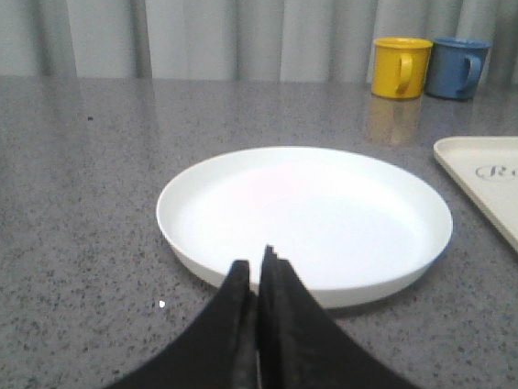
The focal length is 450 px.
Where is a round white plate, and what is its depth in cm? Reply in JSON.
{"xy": [303, 218], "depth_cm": 31.1}
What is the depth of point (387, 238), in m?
0.286
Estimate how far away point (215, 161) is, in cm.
35.5
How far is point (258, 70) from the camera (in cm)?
70.6
